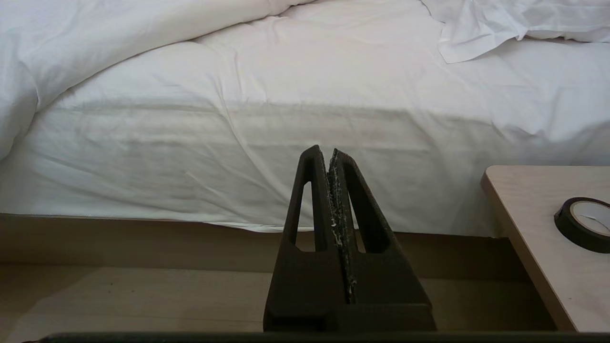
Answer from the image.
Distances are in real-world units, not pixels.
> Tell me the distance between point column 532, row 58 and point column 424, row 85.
16.7cm.
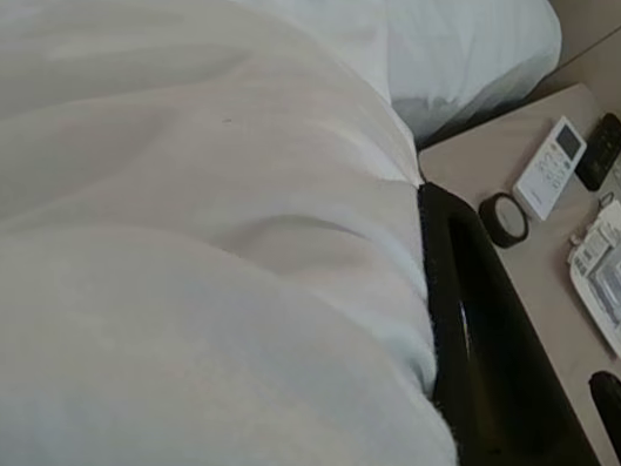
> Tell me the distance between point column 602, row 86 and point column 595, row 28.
7.5cm.
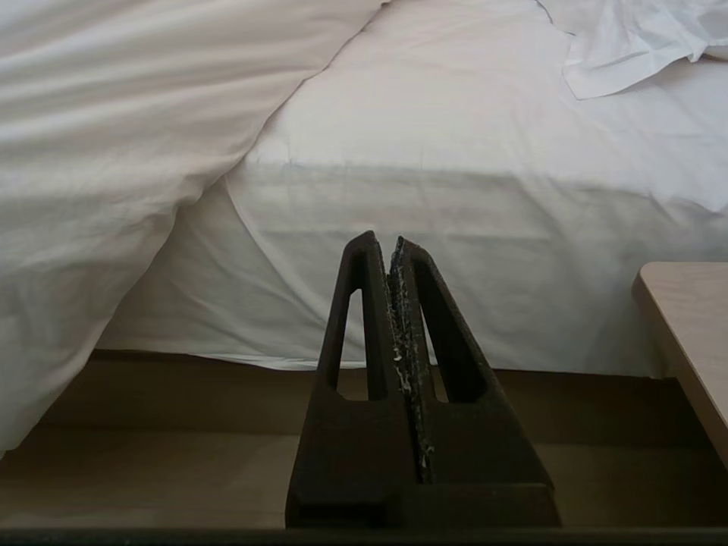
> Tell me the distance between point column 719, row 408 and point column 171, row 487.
70.1cm.
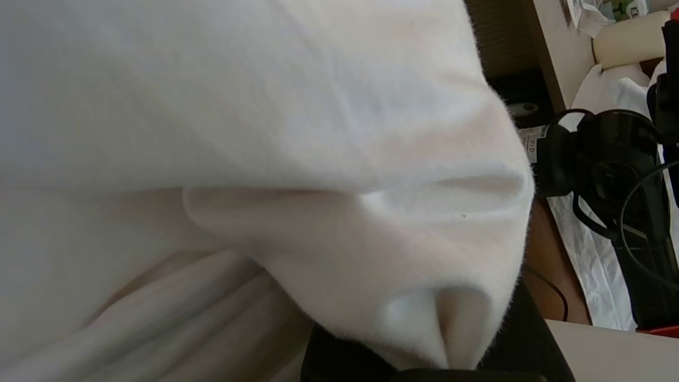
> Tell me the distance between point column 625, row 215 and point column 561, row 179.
7.0cm.
